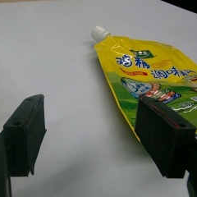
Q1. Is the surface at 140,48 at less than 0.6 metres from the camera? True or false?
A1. True

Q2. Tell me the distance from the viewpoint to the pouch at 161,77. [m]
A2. 0.225 metres

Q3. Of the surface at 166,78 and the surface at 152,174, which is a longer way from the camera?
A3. The surface at 166,78

